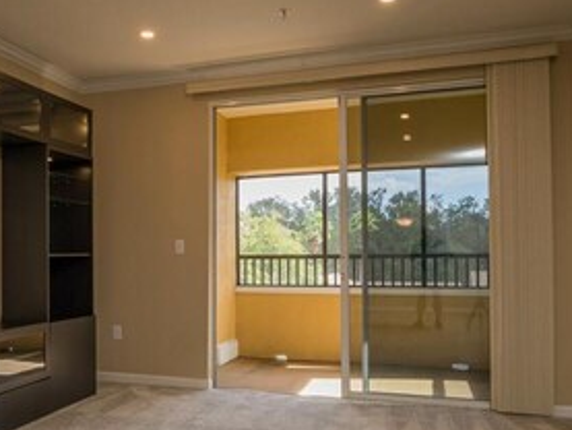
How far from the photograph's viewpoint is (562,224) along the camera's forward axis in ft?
13.6

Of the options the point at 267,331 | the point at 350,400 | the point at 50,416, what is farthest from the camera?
the point at 267,331

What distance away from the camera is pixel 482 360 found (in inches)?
168

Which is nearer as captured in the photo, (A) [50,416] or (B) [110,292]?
(A) [50,416]

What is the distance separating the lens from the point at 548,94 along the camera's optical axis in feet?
13.6

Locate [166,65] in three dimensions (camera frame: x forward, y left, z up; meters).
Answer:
(4.61, 1.00, 1.20)

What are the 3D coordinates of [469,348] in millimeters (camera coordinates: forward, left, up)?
(4306, -1320, -995)

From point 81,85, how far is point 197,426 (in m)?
3.14

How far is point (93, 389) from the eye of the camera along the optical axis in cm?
428

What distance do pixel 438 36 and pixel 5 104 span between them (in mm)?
2988

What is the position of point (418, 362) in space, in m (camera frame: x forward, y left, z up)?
(4.39, -0.97, -1.13)

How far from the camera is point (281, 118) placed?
648 cm

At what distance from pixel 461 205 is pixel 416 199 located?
321 millimetres

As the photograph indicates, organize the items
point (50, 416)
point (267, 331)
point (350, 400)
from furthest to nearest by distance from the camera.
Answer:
point (267, 331) → point (350, 400) → point (50, 416)

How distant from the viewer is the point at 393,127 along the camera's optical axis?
178 inches

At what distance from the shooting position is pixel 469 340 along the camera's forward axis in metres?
4.31

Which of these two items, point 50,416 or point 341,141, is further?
point 341,141

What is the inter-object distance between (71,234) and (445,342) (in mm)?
3039

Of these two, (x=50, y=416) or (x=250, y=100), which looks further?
(x=250, y=100)

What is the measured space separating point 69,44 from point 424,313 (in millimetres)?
3307

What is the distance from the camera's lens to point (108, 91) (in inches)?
196

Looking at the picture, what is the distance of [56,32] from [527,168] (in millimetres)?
3383

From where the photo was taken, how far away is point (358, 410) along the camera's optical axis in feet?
13.5
